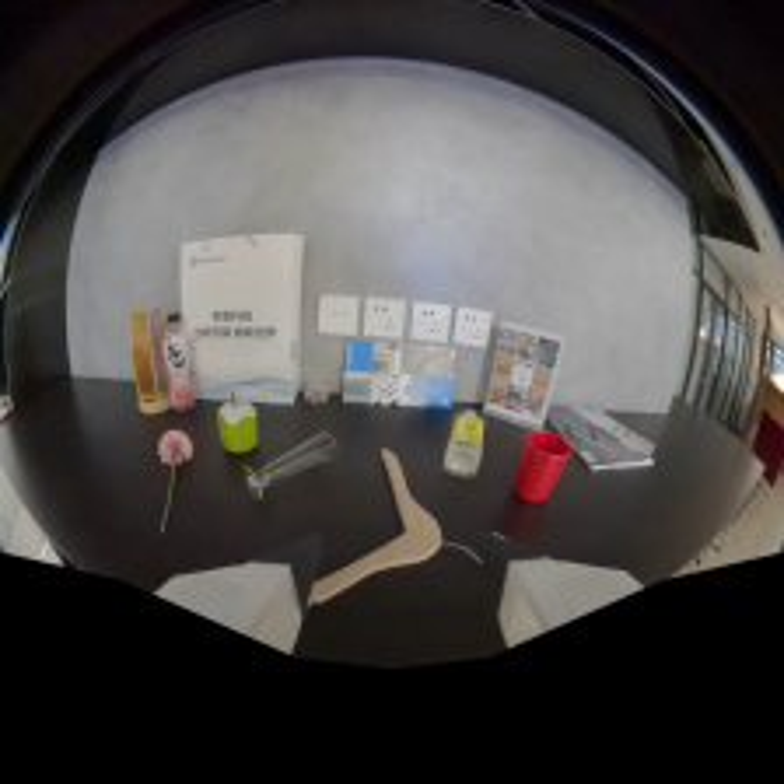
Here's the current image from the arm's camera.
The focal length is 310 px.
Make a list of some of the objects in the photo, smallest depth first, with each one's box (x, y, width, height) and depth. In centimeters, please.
- wooden clothes hanger: [308, 448, 133, 158]; 32.3 cm
- red plastic cup: [514, 430, 56, 74]; 36.8 cm
- pink flower: [158, 430, 34, 36]; 38.6 cm
- yellow labeled bottle: [444, 410, 39, 70]; 43.4 cm
- clear glass: [245, 430, 95, 70]; 44.8 cm
- clear pink bottle: [161, 312, 35, 101]; 49.1 cm
- blue and white booklet: [182, 234, 122, 172]; 51.7 cm
- gray magazine: [550, 406, 104, 63]; 56.4 cm
- framed picture sign: [483, 322, 81, 105]; 62.3 cm
- blue and white booklet: [343, 340, 112, 70]; 67.1 cm

